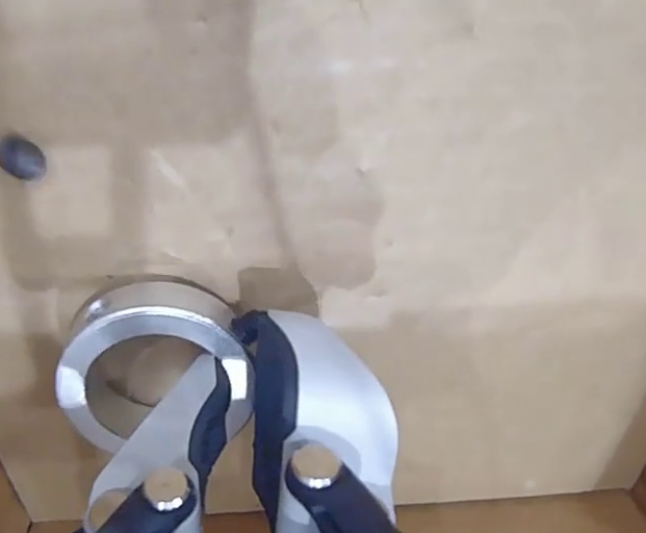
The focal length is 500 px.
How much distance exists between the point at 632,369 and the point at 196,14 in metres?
0.145

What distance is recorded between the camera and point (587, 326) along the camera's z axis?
0.457 ft

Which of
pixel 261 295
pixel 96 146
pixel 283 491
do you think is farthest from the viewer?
pixel 261 295

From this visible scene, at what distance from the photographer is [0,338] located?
11.6cm

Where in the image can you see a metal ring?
[146,306]

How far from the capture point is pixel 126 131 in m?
0.100

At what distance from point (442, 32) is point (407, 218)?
0.036 m

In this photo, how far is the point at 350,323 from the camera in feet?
0.423

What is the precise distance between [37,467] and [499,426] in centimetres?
14.5

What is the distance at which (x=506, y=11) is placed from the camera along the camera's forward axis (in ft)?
0.337

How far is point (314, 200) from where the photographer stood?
11.3 cm

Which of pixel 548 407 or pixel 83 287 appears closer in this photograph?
pixel 83 287

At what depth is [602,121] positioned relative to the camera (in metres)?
0.115

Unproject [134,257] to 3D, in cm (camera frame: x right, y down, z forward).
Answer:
(-4.4, -0.2, 11.2)

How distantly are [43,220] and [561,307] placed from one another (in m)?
0.128

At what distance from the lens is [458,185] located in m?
0.117

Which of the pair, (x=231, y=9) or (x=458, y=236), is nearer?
(x=231, y=9)

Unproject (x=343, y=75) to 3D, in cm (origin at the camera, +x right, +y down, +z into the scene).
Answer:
(0.3, -3.6, 10.3)
